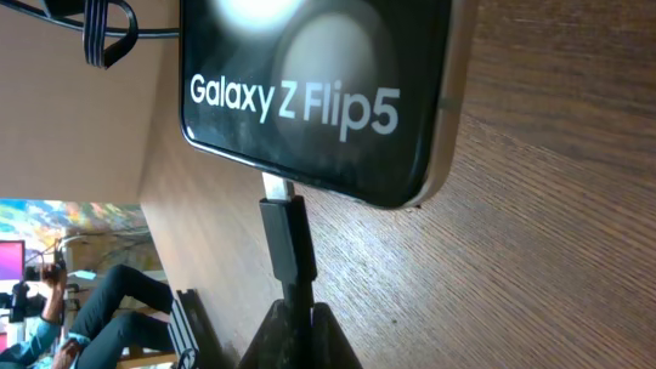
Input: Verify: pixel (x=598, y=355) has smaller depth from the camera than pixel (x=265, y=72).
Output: No
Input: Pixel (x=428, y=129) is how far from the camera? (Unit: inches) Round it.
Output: 2 inches
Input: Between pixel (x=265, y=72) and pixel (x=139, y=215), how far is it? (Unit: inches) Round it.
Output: 90 inches
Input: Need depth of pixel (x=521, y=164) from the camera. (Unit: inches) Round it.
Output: 7 inches
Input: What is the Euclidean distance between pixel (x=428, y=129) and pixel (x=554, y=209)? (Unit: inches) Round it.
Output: 5 inches
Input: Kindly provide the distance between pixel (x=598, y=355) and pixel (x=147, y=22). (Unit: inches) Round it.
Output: 27 inches
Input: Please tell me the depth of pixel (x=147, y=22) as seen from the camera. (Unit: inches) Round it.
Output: 24 inches
